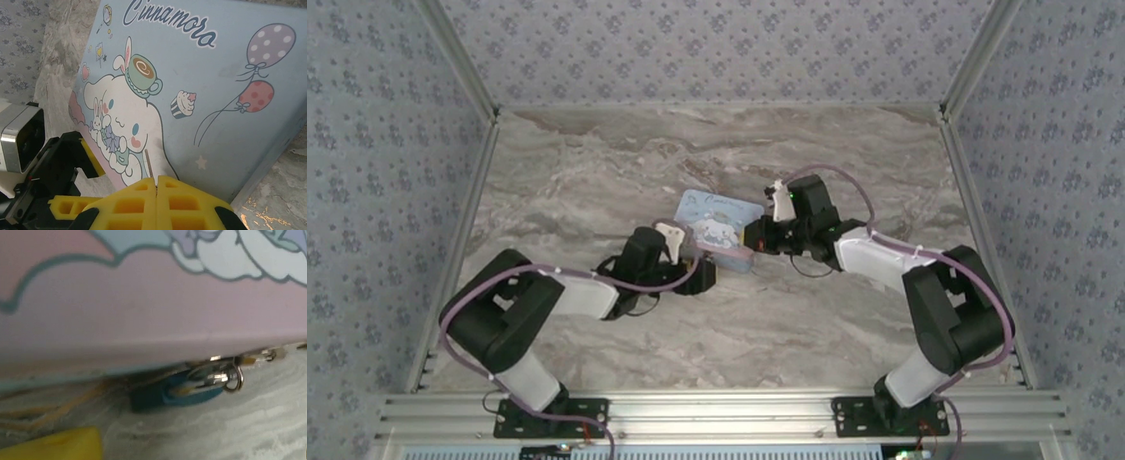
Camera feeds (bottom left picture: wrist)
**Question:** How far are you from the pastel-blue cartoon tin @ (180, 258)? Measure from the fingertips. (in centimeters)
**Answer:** About 6.7 cm.

